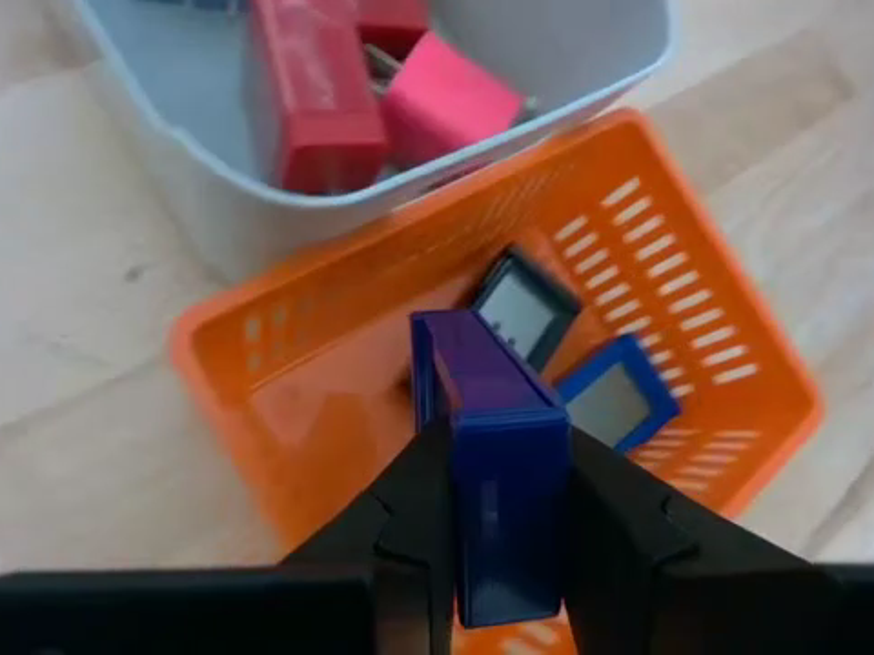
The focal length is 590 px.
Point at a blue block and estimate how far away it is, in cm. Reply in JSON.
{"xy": [488, 483], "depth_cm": 7.8}
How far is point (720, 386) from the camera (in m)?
0.201
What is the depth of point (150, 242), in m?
0.180
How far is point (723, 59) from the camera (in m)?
0.299
